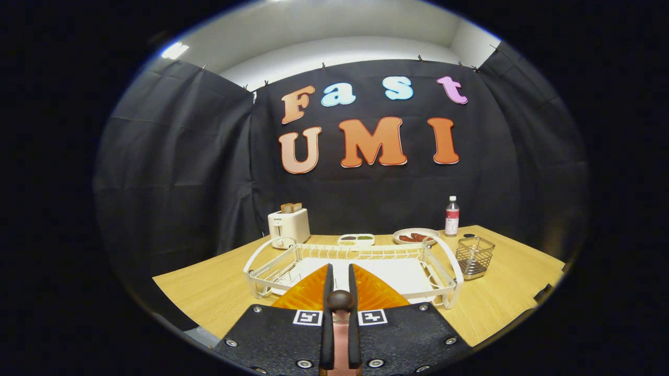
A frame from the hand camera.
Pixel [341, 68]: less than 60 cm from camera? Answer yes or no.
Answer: no
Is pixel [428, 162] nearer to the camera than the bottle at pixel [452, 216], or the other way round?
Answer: the bottle at pixel [452, 216]
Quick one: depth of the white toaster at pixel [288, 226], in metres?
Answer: 0.626 m
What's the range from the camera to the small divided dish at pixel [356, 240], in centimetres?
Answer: 71.0 cm
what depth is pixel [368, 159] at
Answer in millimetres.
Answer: 879 mm
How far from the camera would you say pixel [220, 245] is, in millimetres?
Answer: 800 mm
